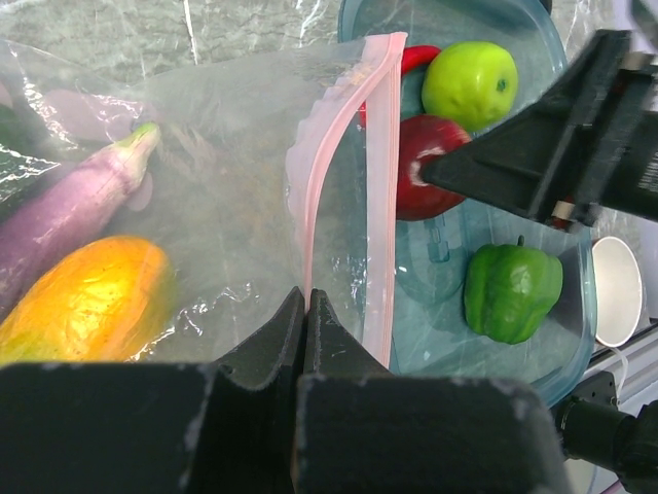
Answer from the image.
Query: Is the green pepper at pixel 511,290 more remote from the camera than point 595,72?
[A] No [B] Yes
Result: B
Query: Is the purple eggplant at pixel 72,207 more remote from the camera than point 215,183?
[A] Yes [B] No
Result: B
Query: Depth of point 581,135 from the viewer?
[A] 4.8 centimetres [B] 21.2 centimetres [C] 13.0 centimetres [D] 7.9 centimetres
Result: B
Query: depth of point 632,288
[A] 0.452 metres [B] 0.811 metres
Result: A
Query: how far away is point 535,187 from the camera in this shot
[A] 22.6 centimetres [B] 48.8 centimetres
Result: A
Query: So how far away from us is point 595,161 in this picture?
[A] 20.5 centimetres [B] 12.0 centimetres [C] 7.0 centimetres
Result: A
